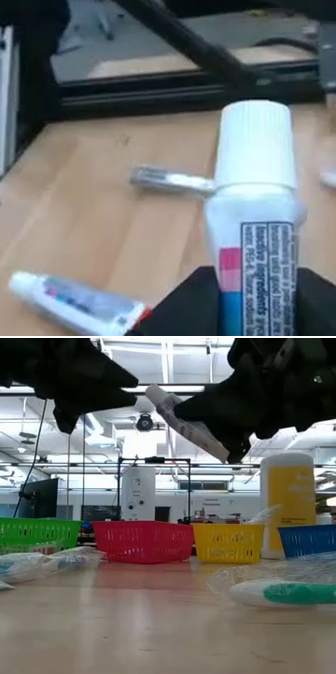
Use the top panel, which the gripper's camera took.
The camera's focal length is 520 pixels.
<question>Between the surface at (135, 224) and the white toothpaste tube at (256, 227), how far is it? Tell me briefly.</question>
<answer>Looks like 12.0 inches.</answer>
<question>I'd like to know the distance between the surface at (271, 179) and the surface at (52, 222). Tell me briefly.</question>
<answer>About 13.4 inches.</answer>
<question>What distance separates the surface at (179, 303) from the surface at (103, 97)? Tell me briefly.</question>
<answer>Close to 20.1 inches.</answer>
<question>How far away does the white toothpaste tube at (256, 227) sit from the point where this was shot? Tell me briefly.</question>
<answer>3.7 inches.</answer>
